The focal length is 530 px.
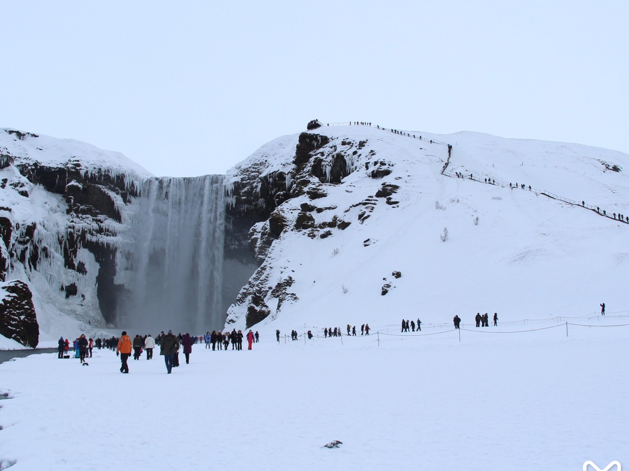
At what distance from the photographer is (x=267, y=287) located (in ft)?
166

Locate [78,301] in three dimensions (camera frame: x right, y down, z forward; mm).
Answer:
(-28751, 8069, 64535)

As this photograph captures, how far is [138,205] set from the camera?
227 ft

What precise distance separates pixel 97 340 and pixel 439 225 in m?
33.0

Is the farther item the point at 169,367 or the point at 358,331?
the point at 358,331

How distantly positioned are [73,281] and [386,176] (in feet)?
132

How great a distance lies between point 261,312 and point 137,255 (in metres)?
26.4

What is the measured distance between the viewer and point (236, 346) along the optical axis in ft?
110

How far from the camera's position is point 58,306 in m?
62.4

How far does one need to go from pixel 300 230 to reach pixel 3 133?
43283mm

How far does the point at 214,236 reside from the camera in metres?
66.5

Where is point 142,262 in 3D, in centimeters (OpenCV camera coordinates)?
(-2212, 351, 6781)

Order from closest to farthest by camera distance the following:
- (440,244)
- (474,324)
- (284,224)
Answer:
1. (474,324)
2. (440,244)
3. (284,224)

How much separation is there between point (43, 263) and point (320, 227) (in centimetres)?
3383

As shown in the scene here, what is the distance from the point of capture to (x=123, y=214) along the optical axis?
67836mm

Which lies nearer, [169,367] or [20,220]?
[169,367]

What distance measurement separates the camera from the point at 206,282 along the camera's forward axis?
6558 cm

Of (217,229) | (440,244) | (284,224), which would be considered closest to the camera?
(440,244)

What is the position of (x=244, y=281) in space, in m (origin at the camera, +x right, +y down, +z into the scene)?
(-9.34, 6.13, 70.30)

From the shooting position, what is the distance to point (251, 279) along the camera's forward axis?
175ft

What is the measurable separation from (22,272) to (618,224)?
200 feet

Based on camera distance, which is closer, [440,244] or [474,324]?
[474,324]

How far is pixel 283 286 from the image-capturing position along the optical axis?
4967 cm
